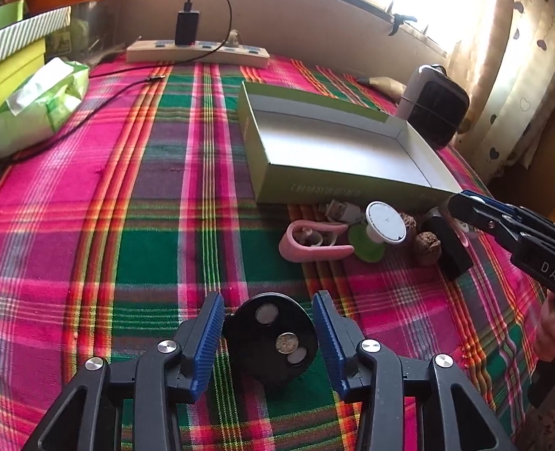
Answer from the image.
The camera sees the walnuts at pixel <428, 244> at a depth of 177 mm.
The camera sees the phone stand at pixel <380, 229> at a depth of 153 mm.
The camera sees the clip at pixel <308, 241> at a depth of 160 mm.
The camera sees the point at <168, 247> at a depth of 140 mm.
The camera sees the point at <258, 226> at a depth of 167 mm.
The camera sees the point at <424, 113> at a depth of 331 mm.
